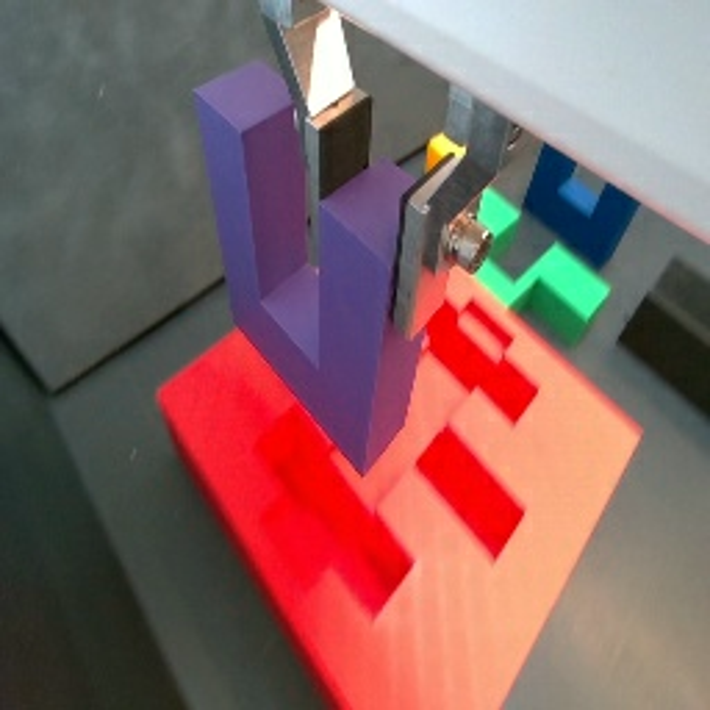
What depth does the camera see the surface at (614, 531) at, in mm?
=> 314 millimeters.
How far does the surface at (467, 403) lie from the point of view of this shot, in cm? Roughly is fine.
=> 29 centimeters.
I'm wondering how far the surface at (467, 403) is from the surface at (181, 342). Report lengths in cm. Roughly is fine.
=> 23 centimeters.
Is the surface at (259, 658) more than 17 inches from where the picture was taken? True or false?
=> False.
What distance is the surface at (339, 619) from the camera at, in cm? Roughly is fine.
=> 22 centimeters.
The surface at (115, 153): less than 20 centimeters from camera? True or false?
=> False.
